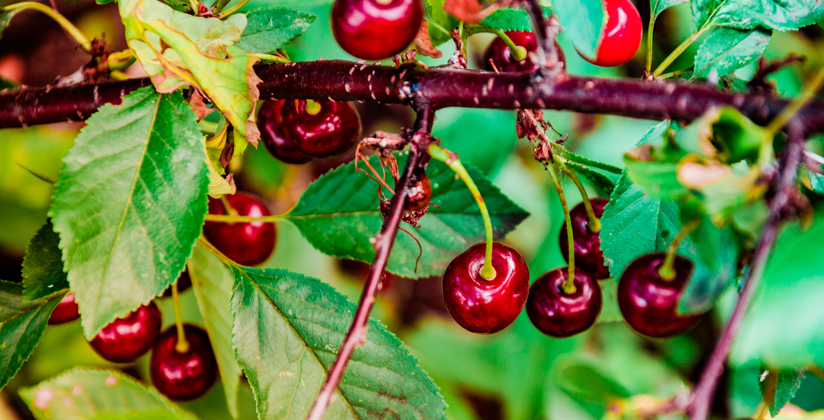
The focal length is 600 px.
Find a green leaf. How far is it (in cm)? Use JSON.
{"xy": [130, 202], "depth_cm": 14.9}
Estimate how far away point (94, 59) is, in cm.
18.8
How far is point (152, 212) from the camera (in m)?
0.15
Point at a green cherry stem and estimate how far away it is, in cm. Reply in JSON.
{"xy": [475, 194], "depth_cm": 13.0}
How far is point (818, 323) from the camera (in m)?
0.10
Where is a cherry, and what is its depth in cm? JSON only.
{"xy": [485, 292], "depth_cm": 14.9}
